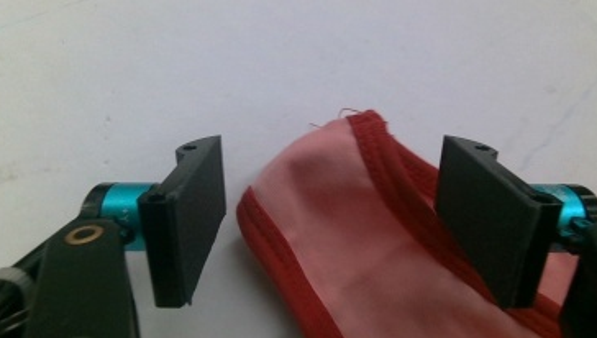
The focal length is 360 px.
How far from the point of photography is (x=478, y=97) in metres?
0.156

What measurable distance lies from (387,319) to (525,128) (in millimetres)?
112

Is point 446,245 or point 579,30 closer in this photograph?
point 446,245

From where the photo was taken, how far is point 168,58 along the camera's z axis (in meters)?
0.144

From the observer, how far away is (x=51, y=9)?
14.9 centimetres

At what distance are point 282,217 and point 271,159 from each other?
0.035 metres

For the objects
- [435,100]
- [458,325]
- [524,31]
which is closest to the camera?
[458,325]

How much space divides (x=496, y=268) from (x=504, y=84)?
0.118 m

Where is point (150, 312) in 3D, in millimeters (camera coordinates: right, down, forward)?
(-41, 39, 98)

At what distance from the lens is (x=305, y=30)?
0.162 meters

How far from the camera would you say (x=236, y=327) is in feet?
0.326

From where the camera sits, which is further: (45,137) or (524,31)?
(524,31)

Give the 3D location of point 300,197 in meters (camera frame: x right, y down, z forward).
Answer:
(0.001, 0.008, 0.098)

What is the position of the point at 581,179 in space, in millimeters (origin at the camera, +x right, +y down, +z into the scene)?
(113, 4, 140)

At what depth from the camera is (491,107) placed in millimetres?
154

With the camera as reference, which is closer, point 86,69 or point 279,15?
point 86,69

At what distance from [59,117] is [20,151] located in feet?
0.055

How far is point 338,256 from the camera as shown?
0.094 m

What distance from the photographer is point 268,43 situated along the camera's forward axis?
0.510 feet

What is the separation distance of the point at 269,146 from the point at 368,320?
6.7 cm

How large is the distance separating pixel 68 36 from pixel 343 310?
0.148m

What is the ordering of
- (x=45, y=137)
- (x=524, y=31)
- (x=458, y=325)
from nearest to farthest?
(x=458, y=325)
(x=45, y=137)
(x=524, y=31)

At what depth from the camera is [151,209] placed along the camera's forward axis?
0.211ft
